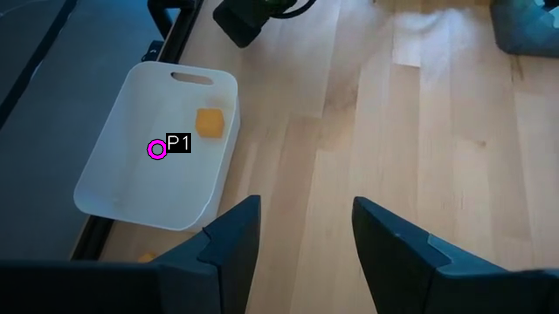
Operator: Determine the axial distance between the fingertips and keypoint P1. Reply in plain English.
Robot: Keypoint P1: 289 millimetres.
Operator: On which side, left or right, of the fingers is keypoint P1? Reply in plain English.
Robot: I'm going with left.
